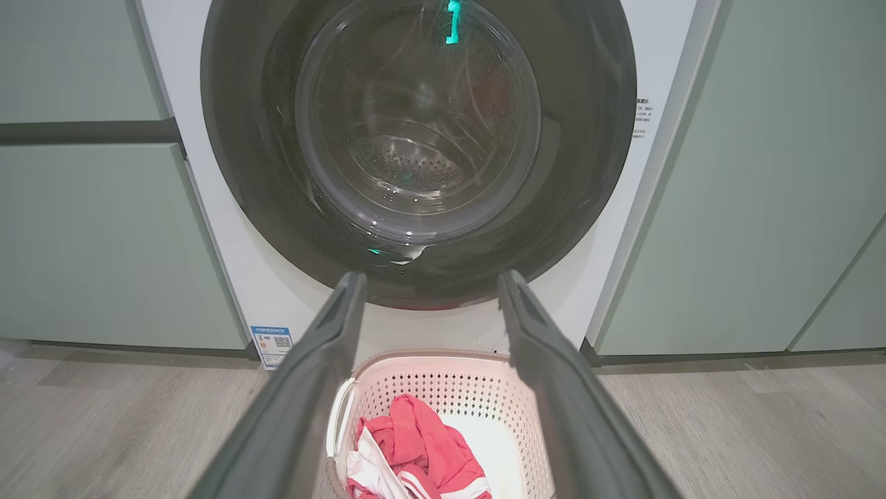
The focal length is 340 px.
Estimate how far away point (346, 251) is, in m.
0.48
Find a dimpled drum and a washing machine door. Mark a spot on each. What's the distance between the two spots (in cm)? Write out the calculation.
Dimpled drum: at (408, 167), depth ~ 47.6 cm
Washing machine door: at (588, 139), depth ~ 38.9 cm
Difference across the image ~ 21.3 cm
Depth difference = 47.6 - 38.9 = 8.7 cm
Distance = sqrt(difference across the image**2 + depth difference**2) = sqrt(21.3**2 + 8.7**2) = 23.0 cm
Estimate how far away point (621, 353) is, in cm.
64.2
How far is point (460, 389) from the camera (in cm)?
58.1
